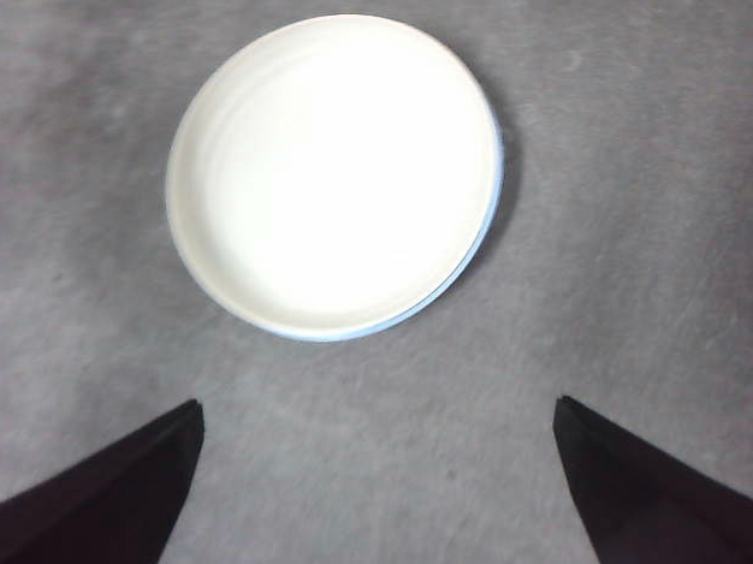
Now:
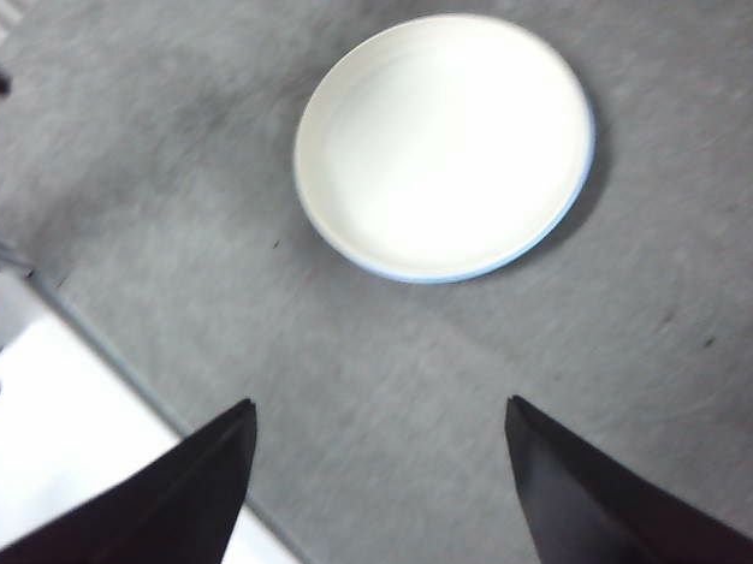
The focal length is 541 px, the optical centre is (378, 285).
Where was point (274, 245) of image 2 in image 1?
[55, 281]
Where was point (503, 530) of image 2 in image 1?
[348, 460]
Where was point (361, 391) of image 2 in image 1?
[182, 388]
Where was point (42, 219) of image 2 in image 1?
out of view
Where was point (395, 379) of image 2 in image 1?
[210, 363]
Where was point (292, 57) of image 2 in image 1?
[21, 91]
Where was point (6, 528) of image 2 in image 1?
out of view
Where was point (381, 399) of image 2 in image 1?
[204, 388]
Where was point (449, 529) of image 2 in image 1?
[300, 482]
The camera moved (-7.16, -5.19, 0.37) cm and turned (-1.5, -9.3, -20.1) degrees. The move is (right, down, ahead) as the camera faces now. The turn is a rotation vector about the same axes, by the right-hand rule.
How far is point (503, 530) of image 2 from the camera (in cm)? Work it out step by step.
Same point in image 1: (348, 460)
Lens distortion: small
Without the rotation = (348, 460) rotated by (1.5, 9.3, 20.1) degrees = (379, 438)
Parallax in x = 379 - 503 = -124 px
Pixels from centre = 379 - 378 = 1 px
Depth = (focal length * move right - pixels from centre * move ahead) / parallax = (541 * (-7.16) - 1 * 0.37) / (-124) = (-3873.56 - 0.37) / (-124) = -3873.93 / (-124) = 31.2 cm
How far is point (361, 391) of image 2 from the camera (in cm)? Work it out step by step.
Same point in image 1: (182, 388)
Lens distortion: small
Without the rotation = (182, 388) rotated by (1.5, 9.3, 20.1) degrees = (256, 314)
Parallax in x = 256 - 361 = -105 px
Pixels from centre = 256 - 378 = -122 px
Depth = (focal length * move right - pixels from centre * move ahead) / parallax = (541 * (-7.16) - (-122) * 0.37) / (-105) = (-3873.56 - (-45.14)) / (-105) = -3828.42 / (-105) = 36.5 cm
